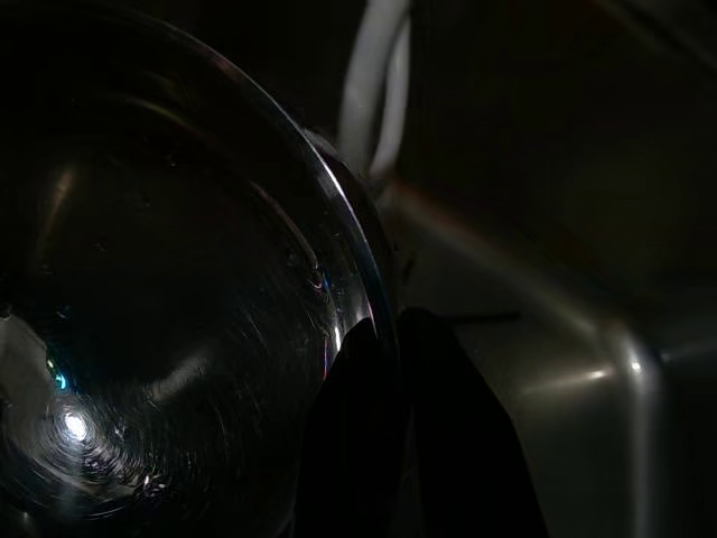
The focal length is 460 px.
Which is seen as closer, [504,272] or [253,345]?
[253,345]

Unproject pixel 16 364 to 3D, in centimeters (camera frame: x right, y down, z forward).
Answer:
(-10.6, 3.1, 14.0)

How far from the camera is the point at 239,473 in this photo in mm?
126

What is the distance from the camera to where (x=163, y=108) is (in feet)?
0.39

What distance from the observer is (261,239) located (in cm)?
12.4

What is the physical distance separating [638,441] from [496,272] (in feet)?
0.48

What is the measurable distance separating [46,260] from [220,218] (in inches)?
2.37

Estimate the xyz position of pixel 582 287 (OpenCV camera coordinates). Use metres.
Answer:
(0.151, 0.016, 0.305)

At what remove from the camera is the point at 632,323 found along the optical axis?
302 mm

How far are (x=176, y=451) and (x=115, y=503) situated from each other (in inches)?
1.16

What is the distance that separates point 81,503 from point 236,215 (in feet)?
0.34

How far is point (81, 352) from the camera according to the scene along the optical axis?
0.456 feet

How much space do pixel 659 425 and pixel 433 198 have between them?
21.2 centimetres

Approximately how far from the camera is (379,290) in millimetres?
90

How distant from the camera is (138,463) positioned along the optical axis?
5.41 inches

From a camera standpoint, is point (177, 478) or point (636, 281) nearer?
point (177, 478)

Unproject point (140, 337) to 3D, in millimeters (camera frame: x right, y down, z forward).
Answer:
(-65, 22, 135)

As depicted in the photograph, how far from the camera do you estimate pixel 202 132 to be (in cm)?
11.9

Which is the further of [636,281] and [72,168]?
[636,281]

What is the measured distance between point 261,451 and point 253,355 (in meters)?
0.03

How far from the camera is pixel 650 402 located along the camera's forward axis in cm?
30.3
